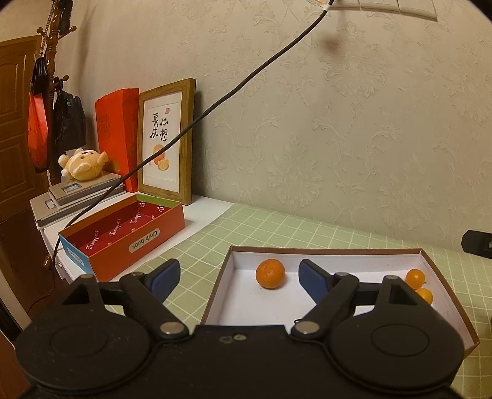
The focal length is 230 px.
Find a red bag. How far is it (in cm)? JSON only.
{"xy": [117, 138], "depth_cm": 69.5}
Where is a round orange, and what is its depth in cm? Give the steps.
Pixel: (270, 274)
Edges: (255, 274), (286, 274)
Size in the image = 286 - 255 = 31 px
True size ≈ 4.4 cm
Distance = focal length * true size / size in the image = 230 * 4.4 / 31 = 32.6 cm
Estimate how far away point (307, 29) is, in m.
0.299
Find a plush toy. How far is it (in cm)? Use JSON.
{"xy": [83, 164], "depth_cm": 65.3}
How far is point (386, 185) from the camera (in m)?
0.412
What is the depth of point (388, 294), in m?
0.073
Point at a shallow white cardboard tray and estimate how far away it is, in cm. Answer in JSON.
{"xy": [338, 254], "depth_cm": 32.7}
